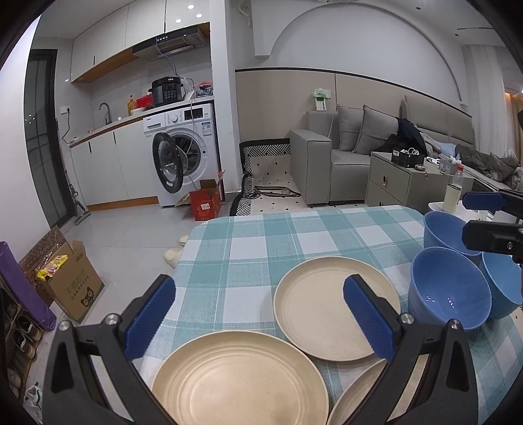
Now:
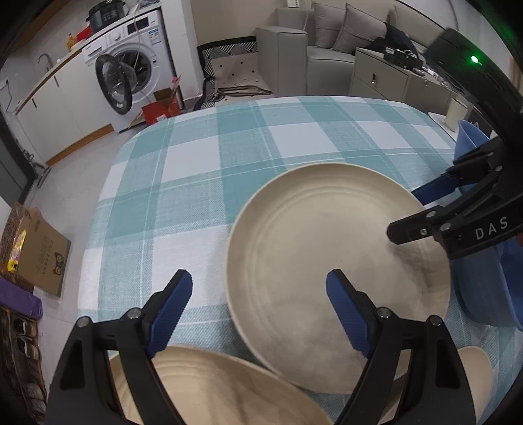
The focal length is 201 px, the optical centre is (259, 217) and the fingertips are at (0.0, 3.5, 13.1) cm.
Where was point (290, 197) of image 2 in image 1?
[308, 273]
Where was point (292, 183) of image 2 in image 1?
[310, 266]
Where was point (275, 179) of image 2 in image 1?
[300, 265]
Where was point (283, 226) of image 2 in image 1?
[300, 287]
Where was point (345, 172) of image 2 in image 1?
[340, 261]
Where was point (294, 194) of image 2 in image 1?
[311, 272]
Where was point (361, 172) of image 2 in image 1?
[350, 261]
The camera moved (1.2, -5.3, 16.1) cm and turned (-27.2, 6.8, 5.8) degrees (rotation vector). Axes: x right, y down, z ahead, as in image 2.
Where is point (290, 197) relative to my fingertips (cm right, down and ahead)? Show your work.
Match in image 1: (308, 273)
Lens distortion: too large to triangulate
Depth: about 18.0 cm
Right of the camera = (x - centre x) * depth / focal length = (290 - 259) * 18.0 / 201 = 2.8 cm
Down from the camera = (y - centre y) * depth / focal length = (197 - 217) * 18.0 / 201 = -1.8 cm
Offset = (right, down, depth) - fingertips = (2.8, -1.8, 18.0) - (0.0, 3.5, 13.1) = (2.8, -5.3, 4.9) cm
Is that point where the fingertips would close? no
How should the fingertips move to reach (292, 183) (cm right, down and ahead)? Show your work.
Match in image 1: (310, 266)
Lens distortion: too large to triangulate
Depth: about 18.0 cm
Right of the camera = (x - centre x) * depth / focal length = (292 - 259) * 18.0 / 201 = 3.0 cm
Down from the camera = (y - centre y) * depth / focal length = (183 - 217) * 18.0 / 201 = -3.0 cm
Offset = (right, down, depth) - fingertips = (3.0, -3.0, 18.0) - (0.0, 3.5, 13.1) = (3.0, -6.5, 4.9) cm
Is that point where the fingertips would close? no
